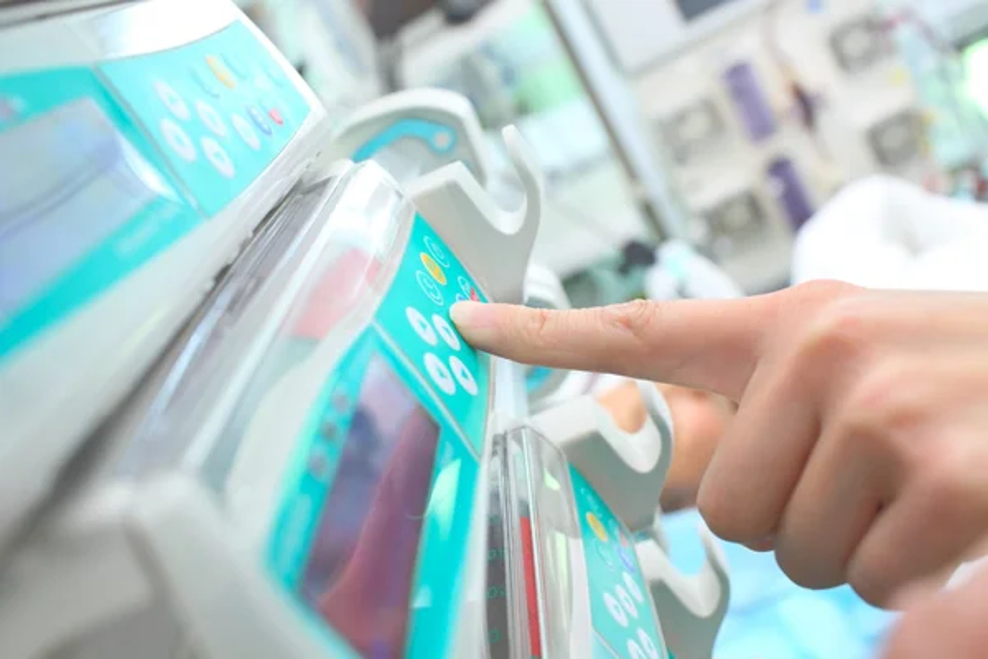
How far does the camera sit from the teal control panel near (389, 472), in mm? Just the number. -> 306
